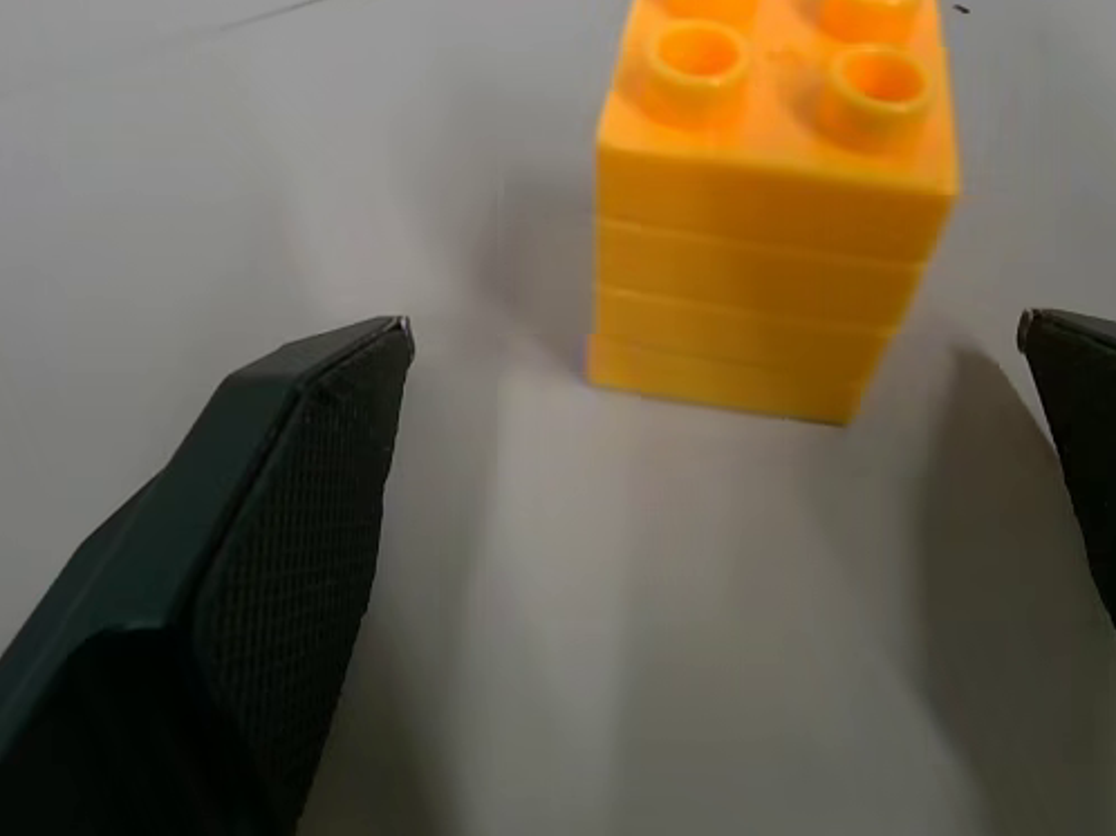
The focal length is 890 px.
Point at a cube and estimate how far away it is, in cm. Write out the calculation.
Location: (778, 187)
Opposite edges: (597, 154), (955, 200)
Size in the image = sqrt((955 - 597)^2 + (200 - 154)^2) = 361 px
Real size: about 3.1 cm
Depth = focal length * real size / size in the image = 890 * 3.1 / 361 = 7.6 cm
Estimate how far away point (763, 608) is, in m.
0.090
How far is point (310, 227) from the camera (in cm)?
11.7
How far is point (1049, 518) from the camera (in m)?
0.096
